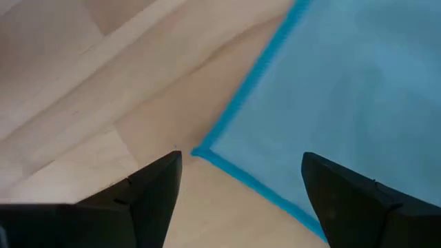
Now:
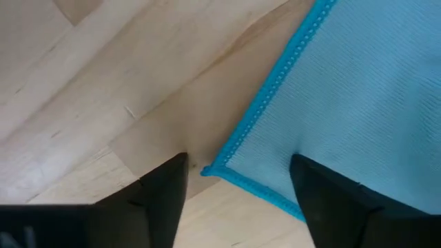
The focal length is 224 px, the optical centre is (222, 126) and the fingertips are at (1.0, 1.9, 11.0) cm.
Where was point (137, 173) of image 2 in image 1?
[132, 150]
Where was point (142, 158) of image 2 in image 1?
[139, 137]
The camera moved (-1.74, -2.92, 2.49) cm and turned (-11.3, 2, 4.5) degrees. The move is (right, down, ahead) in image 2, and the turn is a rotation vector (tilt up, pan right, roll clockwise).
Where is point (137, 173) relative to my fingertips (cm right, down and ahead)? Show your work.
Same point in image 1: (132, 150)
Lens distortion: small
Without the rotation = (132, 150) rotated by (11.3, -2, -4.5) degrees = (124, 113)
Parallax in y = 113 - 173 = -60 px
Pixels from centre = 113 - 126 = -13 px
Depth = (focal length * move down - pixels from centre * move ahead) / parallax = (224 * (-2.92) - (-13) * 2.49) / (-60) = (-654.08 - (-32.37)) / (-60) = -621.71 / (-60) = 10.4 cm
Right of the camera = (x - centre x) * depth / focal length = (137 - 222) * 10.4 / 224 = -3.9 cm
Down from the camera = (y - centre y) * depth / focal length = (173 - 126) * 10.4 / 224 = 2.2 cm
From the fingertips = (right, down, depth) - fingertips = (-3.9, 2.2, 10.4) - (1.0, 1.9, 11.0) = (-4.9, 0.3, -0.6) cm
Between the fingers? maybe
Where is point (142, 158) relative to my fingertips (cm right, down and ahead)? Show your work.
Same point in image 1: (139, 137)
Lens distortion: small
Without the rotation = (139, 137) rotated by (11.3, -2, -4.5) degrees = (129, 99)
Parallax in y = 99 - 158 = -59 px
Pixels from centre = 99 - 126 = -27 px
Depth = (focal length * move down - pixels from centre * move ahead) / parallax = (224 * (-2.92) - (-27) * 2.49) / (-59) = (-654.08 - (-67.23)) / (-59) = -586.85 / (-59) = 9.9 cm
Right of the camera = (x - centre x) * depth / focal length = (142 - 222) * 9.9 / 224 = -3.5 cm
Down from the camera = (y - centre y) * depth / focal length = (158 - 126) * 9.9 / 224 = 1.4 cm
From the fingertips = (right, down, depth) - fingertips = (-3.5, 1.4, 9.9) - (1.0, 1.9, 11.0) = (-4.5, -0.5, -1.1) cm
Between the fingers? maybe
